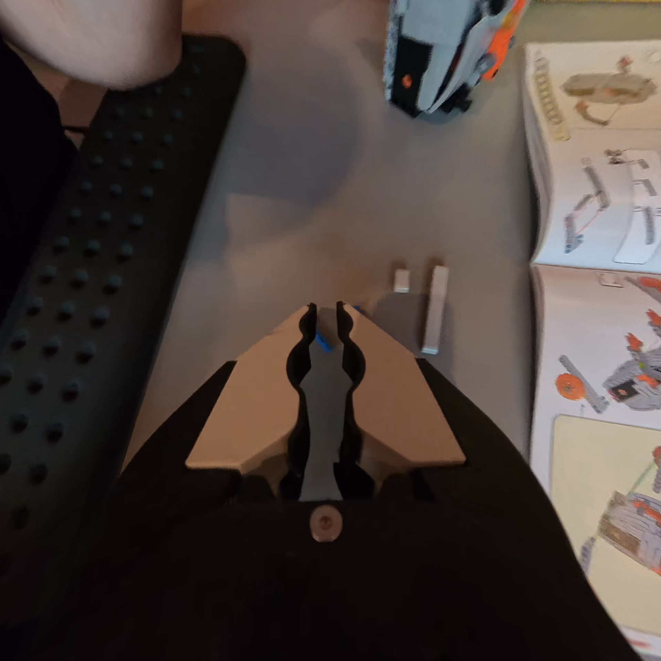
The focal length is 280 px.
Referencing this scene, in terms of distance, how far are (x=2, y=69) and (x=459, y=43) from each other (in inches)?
11.07

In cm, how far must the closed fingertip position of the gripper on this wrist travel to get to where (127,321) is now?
12.3

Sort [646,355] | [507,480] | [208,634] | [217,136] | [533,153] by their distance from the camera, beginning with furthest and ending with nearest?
[217,136] → [533,153] → [646,355] → [507,480] → [208,634]

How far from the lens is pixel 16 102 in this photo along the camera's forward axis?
18.3 centimetres

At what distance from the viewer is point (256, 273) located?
18.8 centimetres

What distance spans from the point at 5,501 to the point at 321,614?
0.681 ft

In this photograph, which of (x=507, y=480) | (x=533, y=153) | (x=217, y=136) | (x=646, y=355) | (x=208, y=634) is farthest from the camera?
(x=217, y=136)

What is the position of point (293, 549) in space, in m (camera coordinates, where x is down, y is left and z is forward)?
(0.037, 0.006, 0.047)

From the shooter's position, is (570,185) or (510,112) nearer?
(570,185)

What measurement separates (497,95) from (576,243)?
0.427 ft

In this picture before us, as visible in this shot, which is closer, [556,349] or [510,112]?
[556,349]

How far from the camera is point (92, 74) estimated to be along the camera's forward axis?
0.19 metres

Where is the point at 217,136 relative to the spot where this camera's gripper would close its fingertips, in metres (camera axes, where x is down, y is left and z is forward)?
(-0.134, 0.084, 0.057)

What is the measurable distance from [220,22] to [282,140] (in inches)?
5.81

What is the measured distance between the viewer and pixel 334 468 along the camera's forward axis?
0.15m

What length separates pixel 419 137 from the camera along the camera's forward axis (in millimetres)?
201

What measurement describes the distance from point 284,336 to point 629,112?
26.0 centimetres

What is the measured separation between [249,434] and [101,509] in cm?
15.8

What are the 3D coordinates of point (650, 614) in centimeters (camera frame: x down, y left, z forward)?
(12.9, -14.5, 12.6)

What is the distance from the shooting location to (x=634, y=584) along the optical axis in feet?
0.42

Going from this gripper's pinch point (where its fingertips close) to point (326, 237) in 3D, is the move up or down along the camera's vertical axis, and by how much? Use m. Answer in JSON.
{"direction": "up", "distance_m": 0.050}

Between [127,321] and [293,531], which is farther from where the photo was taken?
[127,321]

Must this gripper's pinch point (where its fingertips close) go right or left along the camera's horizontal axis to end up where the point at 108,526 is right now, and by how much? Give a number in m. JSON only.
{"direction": "left", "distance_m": 0.041}

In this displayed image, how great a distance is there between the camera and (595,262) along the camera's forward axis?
0.530 feet

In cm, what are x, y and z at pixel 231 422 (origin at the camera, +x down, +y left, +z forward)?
(2.4, 2.6, 7.3)

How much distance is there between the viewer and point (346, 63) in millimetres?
223

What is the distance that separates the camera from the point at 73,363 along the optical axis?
16.3 centimetres
